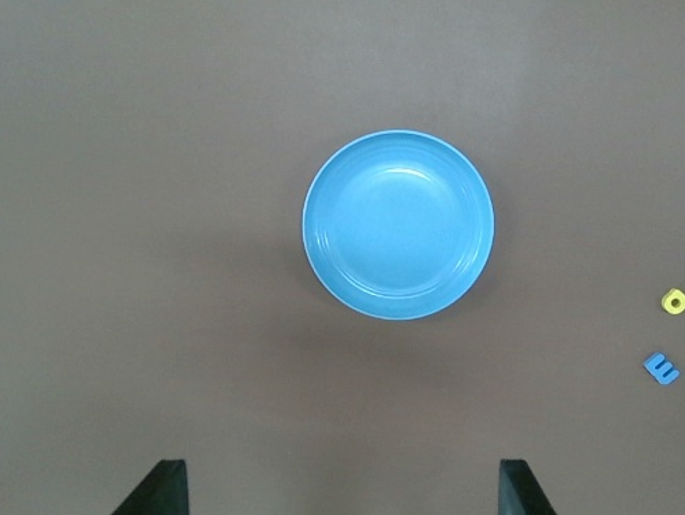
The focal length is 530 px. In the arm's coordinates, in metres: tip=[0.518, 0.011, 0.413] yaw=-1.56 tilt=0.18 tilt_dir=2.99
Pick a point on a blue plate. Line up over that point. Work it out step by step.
Blue plate: pixel (399, 220)
Going straight down, the gripper lands at: (379, 226)
Error right in the picture ≈ 0.020 m
Error up in the picture ≈ 0.006 m
Picture right, in the arm's axes = (cos(yaw), sin(yaw)) = (cos(-1.56), sin(-1.56)) = (0.011, -1.000)
Picture up, in the arm's axes = (-sin(yaw), cos(yaw)) = (1.000, 0.011)
Move = error right × picture right + error up × picture up = 0.020 × (0.011, -1.000) + 0.006 × (1.000, 0.011) = (0.006, -0.020) m
Target = tip + move = (0.518, 0.011) + (0.006, -0.020) = (0.524, -0.009) m
Distance to move = √(0.006² + (-0.020)²) = 0.021 m
Lined up to begin with (within 0.02 m)? 0.021 ≥ 0.02, so no
